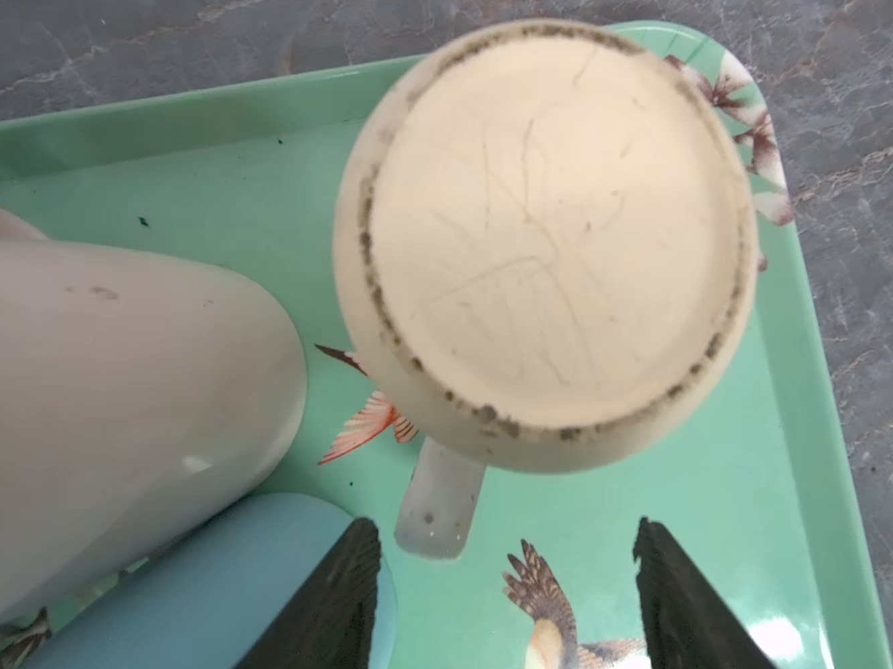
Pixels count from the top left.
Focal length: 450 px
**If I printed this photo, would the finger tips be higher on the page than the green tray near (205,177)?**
no

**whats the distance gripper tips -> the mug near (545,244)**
about 6.0 centimeters

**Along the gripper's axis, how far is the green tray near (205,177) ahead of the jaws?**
about 10.5 centimeters

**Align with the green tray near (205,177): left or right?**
left

